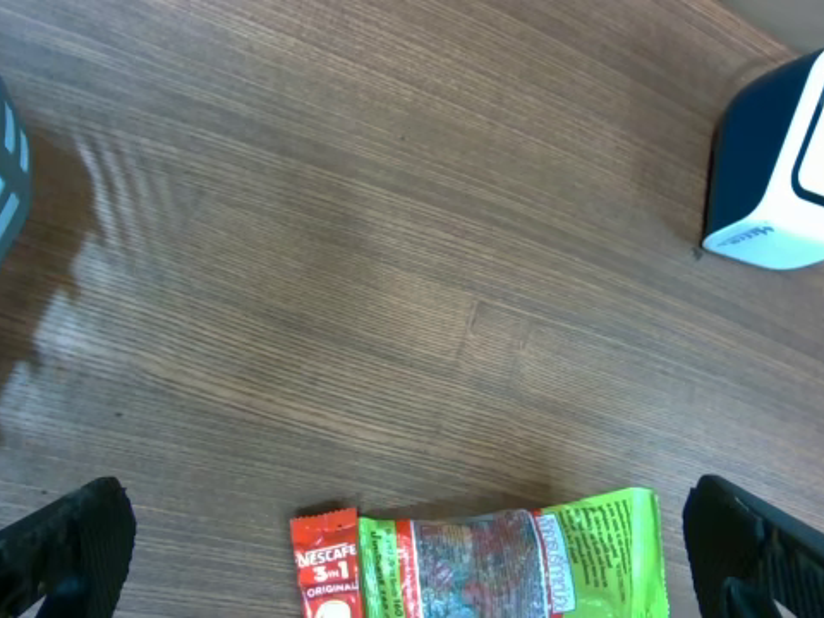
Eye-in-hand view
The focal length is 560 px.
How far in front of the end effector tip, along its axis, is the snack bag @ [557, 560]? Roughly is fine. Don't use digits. thirteen centimetres
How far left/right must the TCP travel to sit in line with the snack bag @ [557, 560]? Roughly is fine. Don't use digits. right: seven centimetres
